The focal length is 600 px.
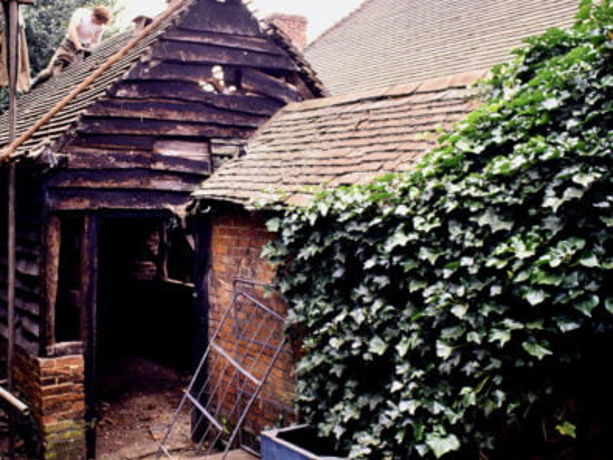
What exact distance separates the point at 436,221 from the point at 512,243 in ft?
2.09

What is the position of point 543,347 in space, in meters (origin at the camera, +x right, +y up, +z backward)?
(1.33, -0.66, -3.50)

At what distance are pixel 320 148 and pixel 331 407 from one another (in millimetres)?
2889

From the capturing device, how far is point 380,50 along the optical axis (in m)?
14.4

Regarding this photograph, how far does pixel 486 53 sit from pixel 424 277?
7.57m

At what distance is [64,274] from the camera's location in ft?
25.1

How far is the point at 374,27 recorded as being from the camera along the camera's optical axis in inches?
641

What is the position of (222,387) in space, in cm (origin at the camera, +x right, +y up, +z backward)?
(-104, -194, -726)

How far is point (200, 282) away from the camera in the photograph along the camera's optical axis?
7518 millimetres

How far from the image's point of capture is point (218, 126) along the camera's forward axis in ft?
27.2

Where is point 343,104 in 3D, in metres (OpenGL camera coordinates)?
(0.44, 1.52, -7.45)

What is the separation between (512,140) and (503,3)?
954cm

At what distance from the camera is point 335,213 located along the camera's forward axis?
16.9 feet

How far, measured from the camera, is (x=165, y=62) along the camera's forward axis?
307 inches

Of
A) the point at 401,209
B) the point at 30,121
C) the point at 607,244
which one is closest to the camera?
the point at 607,244

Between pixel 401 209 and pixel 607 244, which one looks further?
pixel 401 209

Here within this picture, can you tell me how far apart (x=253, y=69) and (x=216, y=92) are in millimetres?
732

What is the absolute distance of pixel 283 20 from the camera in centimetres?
1809

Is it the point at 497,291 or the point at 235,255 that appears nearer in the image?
the point at 497,291

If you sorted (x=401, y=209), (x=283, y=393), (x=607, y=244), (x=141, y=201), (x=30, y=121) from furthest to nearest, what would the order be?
(x=30, y=121), (x=141, y=201), (x=283, y=393), (x=401, y=209), (x=607, y=244)

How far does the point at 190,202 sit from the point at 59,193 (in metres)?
1.54

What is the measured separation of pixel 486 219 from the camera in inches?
156

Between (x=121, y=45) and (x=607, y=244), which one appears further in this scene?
(x=121, y=45)
